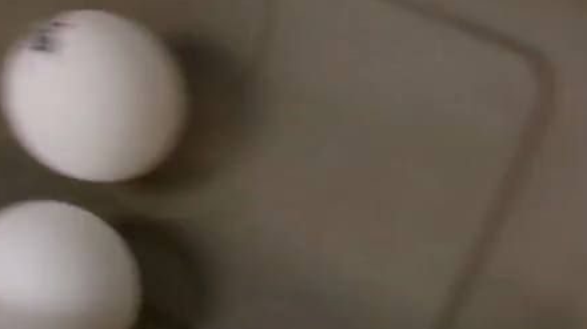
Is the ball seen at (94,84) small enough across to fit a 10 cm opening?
yes
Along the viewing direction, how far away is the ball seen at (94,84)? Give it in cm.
roughly 28.2 cm
